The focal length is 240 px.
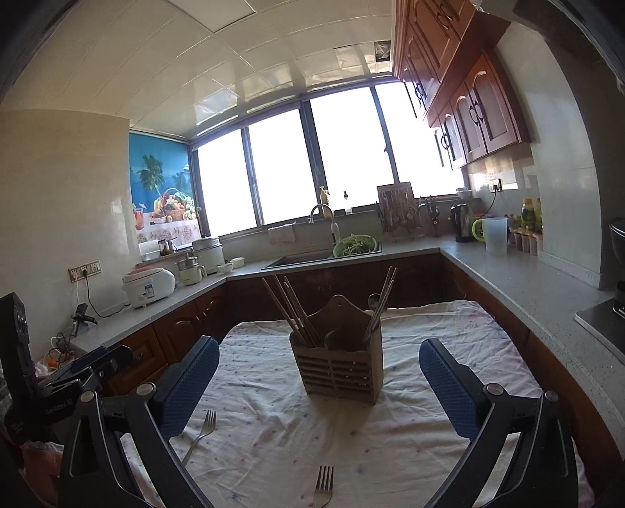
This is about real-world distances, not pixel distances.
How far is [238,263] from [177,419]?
1.952 m

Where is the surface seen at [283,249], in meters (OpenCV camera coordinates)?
(-0.288, -0.160, 2.059)

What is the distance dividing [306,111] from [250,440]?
237.3cm

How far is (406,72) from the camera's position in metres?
1.300

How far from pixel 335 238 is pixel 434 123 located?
1.229 meters

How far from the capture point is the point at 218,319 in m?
1.501

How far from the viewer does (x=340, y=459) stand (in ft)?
0.861

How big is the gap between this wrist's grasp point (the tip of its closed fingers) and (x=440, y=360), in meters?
0.067

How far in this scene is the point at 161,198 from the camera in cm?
182.9

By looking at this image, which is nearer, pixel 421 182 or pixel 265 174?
pixel 421 182

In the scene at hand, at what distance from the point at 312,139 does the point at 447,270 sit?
5.324 ft

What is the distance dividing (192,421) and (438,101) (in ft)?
5.869

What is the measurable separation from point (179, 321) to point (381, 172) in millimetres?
1888

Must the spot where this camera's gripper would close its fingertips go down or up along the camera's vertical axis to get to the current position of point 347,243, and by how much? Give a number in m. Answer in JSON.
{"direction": "up", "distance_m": 0.213}

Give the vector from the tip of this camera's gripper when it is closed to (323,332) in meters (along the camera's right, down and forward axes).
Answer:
(0.011, 0.084, 0.313)

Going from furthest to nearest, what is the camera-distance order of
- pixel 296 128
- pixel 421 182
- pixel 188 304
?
1. pixel 296 128
2. pixel 421 182
3. pixel 188 304

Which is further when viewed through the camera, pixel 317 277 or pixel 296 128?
pixel 296 128

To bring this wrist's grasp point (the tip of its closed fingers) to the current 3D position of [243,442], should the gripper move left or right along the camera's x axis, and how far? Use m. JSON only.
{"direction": "left", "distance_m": 0.124}

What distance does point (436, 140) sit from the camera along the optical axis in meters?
1.548

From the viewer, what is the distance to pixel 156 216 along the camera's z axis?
176.7 cm

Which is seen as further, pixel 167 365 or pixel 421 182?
pixel 421 182

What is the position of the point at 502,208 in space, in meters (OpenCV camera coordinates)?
(1.228, -0.399, 1.214)

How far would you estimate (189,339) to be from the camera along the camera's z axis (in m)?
1.211

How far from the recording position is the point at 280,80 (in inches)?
60.93

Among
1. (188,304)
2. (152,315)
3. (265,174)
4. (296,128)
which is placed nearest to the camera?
(152,315)

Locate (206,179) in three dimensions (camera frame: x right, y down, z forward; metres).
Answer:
(-1.221, -0.968, 2.317)

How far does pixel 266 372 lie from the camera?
520mm
